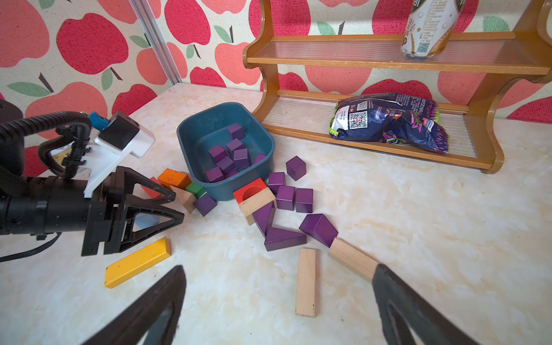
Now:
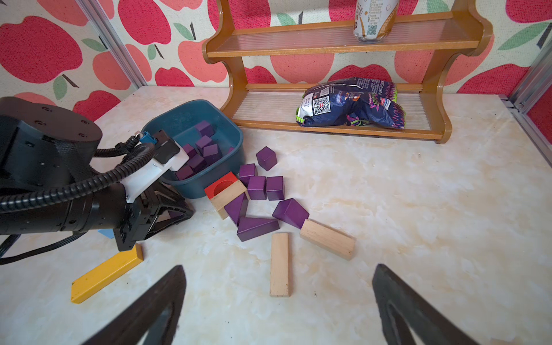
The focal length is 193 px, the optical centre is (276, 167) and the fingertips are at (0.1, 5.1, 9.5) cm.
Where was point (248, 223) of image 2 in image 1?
[275, 233]
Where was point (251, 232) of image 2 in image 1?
[278, 243]
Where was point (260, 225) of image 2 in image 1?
[288, 238]
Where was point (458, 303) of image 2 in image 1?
out of view
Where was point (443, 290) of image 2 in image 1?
[489, 341]
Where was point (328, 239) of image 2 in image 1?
[358, 262]
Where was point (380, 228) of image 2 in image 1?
[416, 259]
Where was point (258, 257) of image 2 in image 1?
[284, 270]
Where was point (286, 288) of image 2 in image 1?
[312, 309]
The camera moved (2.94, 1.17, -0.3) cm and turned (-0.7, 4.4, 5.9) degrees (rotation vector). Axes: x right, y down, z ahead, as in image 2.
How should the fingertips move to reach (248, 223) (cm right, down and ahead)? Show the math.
In image 1: (275, 233)
Lens distortion: small
With the camera's turn undone = (275, 233) rotated by (0.7, -4.4, -5.9) degrees = (267, 231)
Parallax in x = 267 - 248 = 19 px
Pixels from centre = 267 - 276 = -9 px
Depth = (focal length * move right - pixels from centre * move ahead) / parallax = (193 * 2.94 - (-9) * (-0.3)) / 19 = (567.42 - 2.7) / 19 = 564.72 / 19 = 29.7 cm
Right of the camera ≈ -4.4 cm
Down from the camera ≈ 8.1 cm
From the fingertips = (right, down, depth) - fingertips = (-4.4, 8.1, 29.7) - (0.1, 5.1, 9.5) = (-4.5, 3.0, 20.2) cm
Would closing now pinch that exact spot? no
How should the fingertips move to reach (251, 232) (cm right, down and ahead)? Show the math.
In image 1: (278, 243)
Lens distortion: small
With the camera's turn undone = (278, 243) rotated by (0.7, -4.4, -5.9) degrees = (271, 240)
Parallax in x = 271 - 251 = 20 px
Pixels from centre = 271 - 276 = -5 px
Depth = (focal length * move right - pixels from centre * move ahead) / parallax = (193 * 2.94 - (-5) * (-0.3)) / 20 = (567.42 - 1.5) / 20 = 565.92 / 20 = 28.3 cm
Right of the camera ≈ -3.7 cm
Down from the camera ≈ 9.0 cm
From the fingertips = (right, down, depth) - fingertips = (-3.7, 9.0, 28.3) - (0.1, 5.1, 9.5) = (-3.8, 3.9, 18.8) cm
Would closing now pinch that exact spot? no
